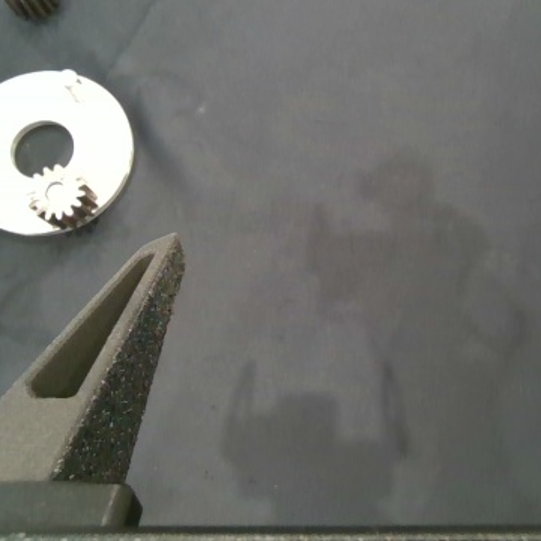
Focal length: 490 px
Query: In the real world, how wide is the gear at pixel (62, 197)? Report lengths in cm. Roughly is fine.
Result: 5 centimeters
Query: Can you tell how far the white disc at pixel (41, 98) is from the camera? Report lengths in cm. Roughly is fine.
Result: 39 centimeters
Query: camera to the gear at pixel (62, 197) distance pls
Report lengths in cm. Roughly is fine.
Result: 36 centimeters
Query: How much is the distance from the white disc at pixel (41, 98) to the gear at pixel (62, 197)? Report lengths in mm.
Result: 94 millimeters
